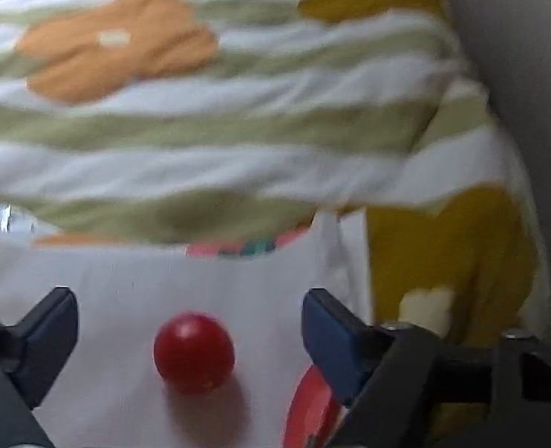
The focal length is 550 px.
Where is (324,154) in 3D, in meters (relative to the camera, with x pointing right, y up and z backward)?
(0.050, 0.071, -0.564)

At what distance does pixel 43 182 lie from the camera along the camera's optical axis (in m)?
0.542

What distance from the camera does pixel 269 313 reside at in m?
0.232

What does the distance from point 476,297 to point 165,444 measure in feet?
1.088

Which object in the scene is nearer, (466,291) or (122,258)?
(122,258)

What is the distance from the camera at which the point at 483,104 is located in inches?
22.66

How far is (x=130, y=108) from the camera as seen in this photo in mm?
626

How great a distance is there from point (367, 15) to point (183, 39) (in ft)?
0.861

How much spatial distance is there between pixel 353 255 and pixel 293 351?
4.6 cm

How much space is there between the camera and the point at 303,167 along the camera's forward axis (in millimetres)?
551

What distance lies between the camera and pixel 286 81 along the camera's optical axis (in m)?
0.655

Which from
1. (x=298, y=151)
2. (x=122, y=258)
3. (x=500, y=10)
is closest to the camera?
(x=122, y=258)

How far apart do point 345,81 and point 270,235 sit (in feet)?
0.790

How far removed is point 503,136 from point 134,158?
1.306ft

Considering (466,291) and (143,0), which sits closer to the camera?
(466,291)

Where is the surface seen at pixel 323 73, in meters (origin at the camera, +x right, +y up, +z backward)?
(0.061, 0.181, -0.656)

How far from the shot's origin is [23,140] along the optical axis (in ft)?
1.893

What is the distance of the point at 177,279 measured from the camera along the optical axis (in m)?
0.253

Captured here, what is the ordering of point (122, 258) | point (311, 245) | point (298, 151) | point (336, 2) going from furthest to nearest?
point (336, 2) > point (298, 151) > point (122, 258) > point (311, 245)

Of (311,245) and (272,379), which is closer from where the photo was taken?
(272,379)

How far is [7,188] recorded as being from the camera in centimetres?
52.9

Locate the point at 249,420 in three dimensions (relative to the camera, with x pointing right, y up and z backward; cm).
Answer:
(-0.8, -7.6, -20.4)

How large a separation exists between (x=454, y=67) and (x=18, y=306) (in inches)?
22.65
